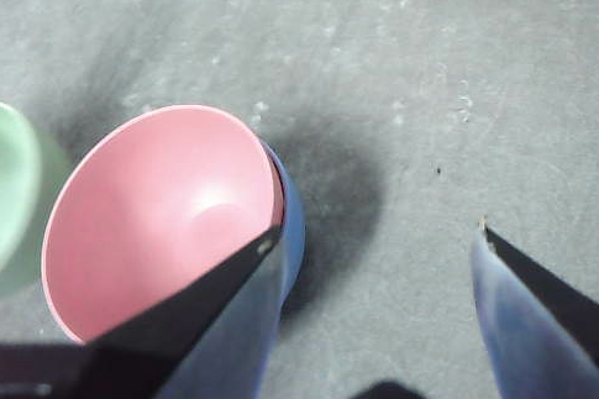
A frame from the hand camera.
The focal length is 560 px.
(1) Suppose two copies of the green bowl @ <11, 251> slid sideways at the same speed in opposite directions. Which way, left or right, is the one that exits the photo last going?
Solution: right
(2) In standard image coordinates, is the x value of the green bowl @ <11, 251> greater than half the image width?
Solution: no
